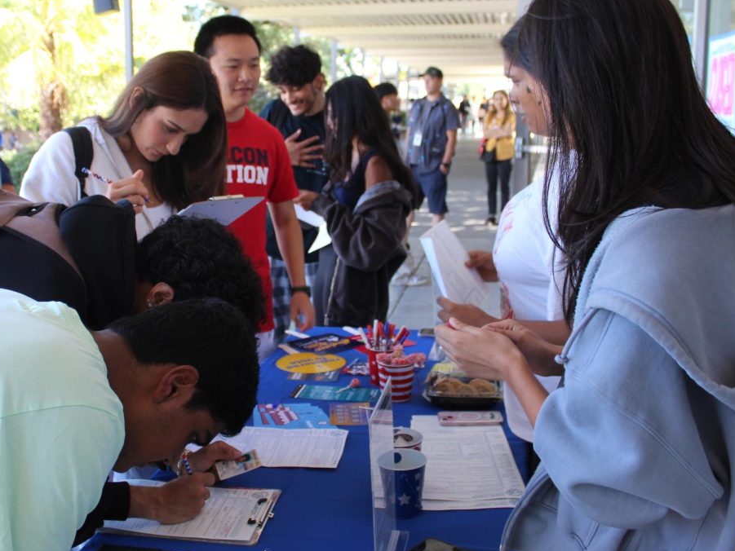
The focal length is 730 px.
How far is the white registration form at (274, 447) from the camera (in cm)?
176.3
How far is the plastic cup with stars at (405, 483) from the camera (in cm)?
146.7
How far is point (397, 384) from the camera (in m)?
2.027
